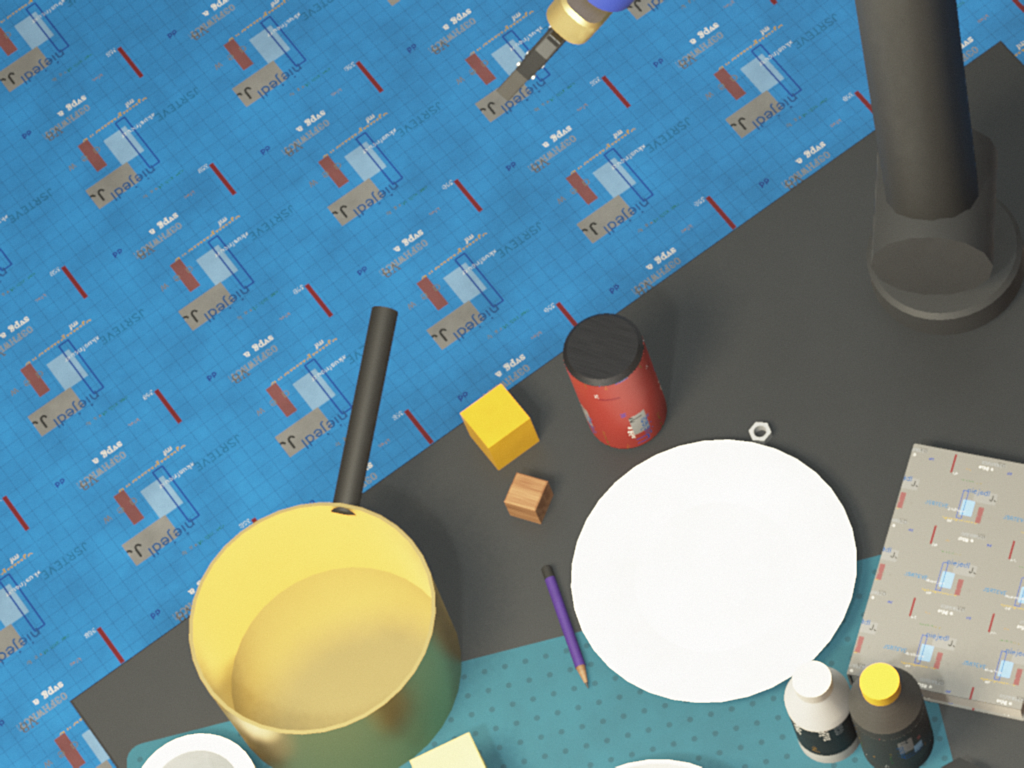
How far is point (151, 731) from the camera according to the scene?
358.2 centimetres

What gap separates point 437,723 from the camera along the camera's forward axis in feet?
11.550

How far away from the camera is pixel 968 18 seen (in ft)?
14.723

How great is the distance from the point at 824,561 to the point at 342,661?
0.400m

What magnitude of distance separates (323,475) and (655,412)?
86.3 cm

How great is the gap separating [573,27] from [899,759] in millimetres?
624

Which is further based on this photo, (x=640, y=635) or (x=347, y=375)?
(x=347, y=375)

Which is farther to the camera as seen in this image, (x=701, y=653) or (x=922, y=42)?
(x=701, y=653)

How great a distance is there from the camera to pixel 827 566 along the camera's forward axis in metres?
3.517

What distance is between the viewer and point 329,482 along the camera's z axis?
438.7cm

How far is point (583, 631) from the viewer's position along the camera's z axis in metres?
3.527

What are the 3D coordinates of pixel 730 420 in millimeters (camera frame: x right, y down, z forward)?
(179, 30, 3609)

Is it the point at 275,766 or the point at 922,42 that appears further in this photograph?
the point at 275,766

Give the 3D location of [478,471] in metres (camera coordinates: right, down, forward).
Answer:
(-0.028, 0.072, 3.633)

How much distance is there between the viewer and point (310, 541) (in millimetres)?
3566

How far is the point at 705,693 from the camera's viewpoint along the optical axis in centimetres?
348.2

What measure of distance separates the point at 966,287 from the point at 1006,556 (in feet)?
0.743

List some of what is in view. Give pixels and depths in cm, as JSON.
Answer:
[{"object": "bottle", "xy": [821, 712], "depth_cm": 338.1}, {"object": "pen", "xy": [565, 622], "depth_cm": 354.3}]
